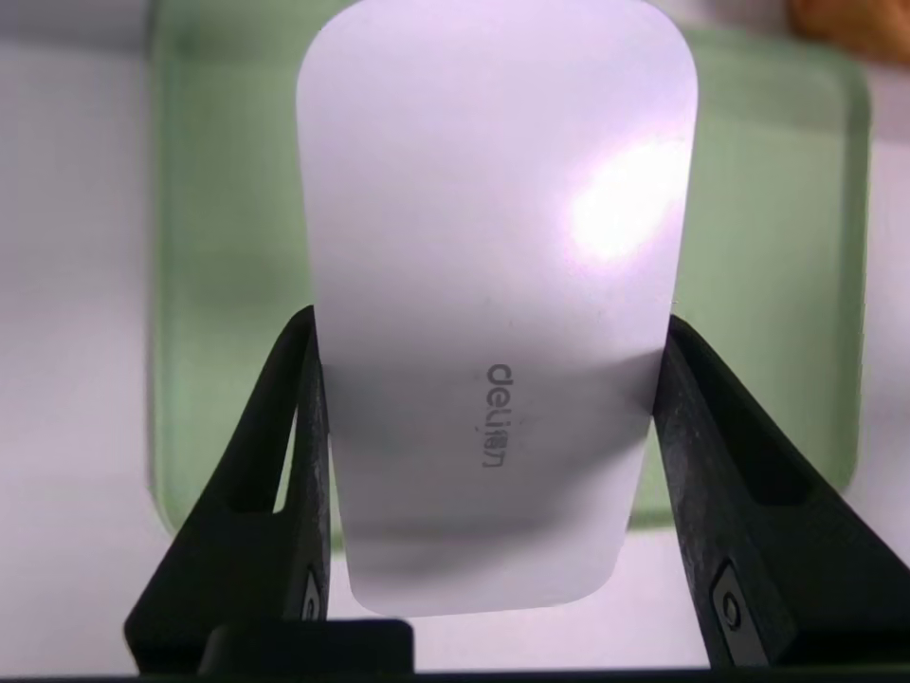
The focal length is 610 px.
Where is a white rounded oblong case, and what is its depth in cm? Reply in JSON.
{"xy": [489, 285], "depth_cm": 11.6}
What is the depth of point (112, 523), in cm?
27.5
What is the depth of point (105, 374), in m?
0.272
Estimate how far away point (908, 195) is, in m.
0.380
